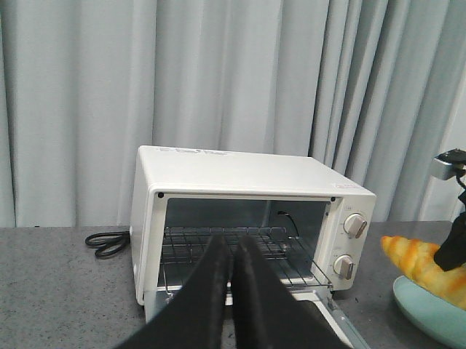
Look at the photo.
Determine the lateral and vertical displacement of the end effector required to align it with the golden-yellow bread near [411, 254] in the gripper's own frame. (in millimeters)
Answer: Right by 239 millimeters, then down by 212 millimeters.
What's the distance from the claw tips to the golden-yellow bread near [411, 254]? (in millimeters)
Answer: 439 millimeters.
